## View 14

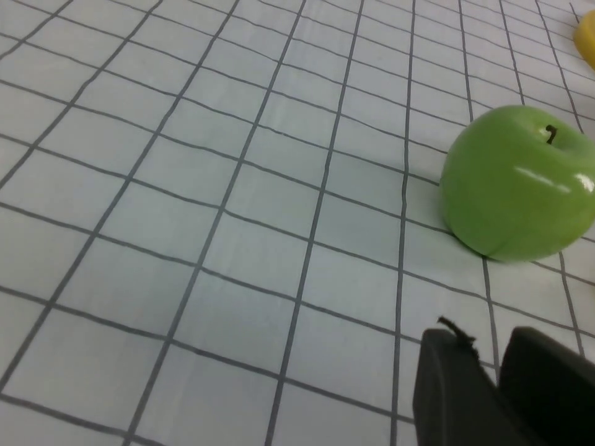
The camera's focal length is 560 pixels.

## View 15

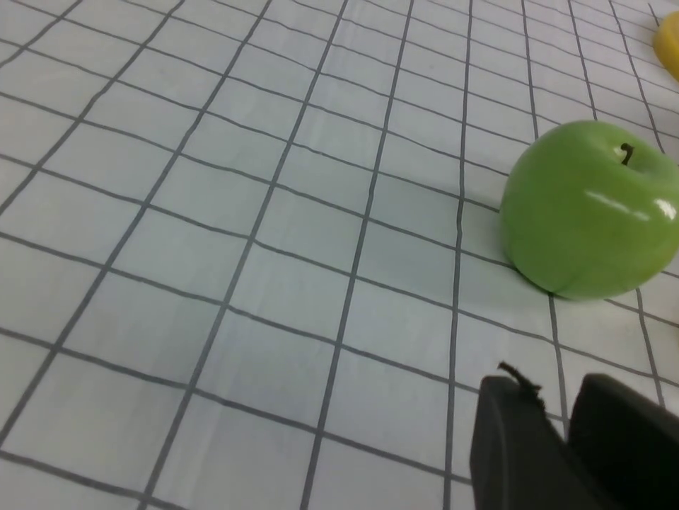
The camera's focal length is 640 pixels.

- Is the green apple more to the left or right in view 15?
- right
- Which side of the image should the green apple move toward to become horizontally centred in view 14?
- left
